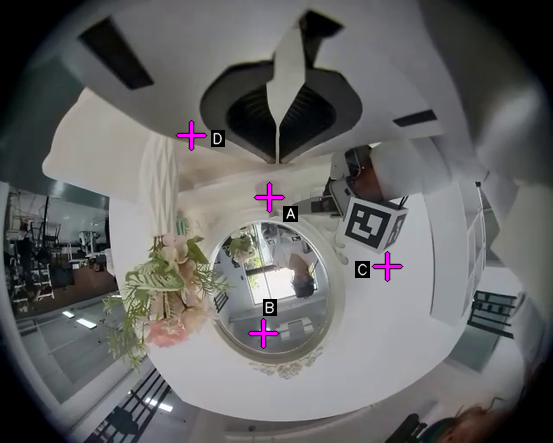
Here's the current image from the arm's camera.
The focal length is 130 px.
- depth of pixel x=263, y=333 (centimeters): 42.4
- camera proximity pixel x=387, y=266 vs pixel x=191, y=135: pixel x=191, y=135
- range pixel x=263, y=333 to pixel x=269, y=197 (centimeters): 51.2
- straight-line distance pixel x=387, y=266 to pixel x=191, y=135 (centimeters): 73.2
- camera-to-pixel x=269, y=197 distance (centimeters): 37.9
